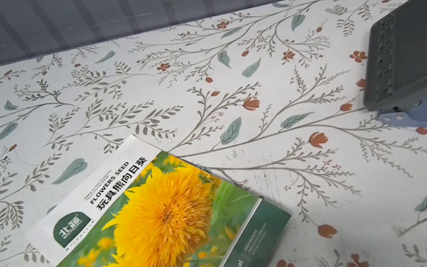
Prompt: Depth reading at the spot at pixel 317,102 in millimeters? No need to be exact. Format: JSON
Response: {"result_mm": 250}

Prompt: Depth reading at the dark block @ 406,54 in millimeters? No need to be exact. Format: JSON
Response: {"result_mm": 207}

Prompt: Depth reading at the sunflower packet @ 169,254 in millimeters? No need to be exact. Format: JSON
Response: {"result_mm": 191}

Prompt: Depth reading at the spot at pixel 236,198 in millimeters? No need to be exact. Format: JSON
Response: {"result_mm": 204}

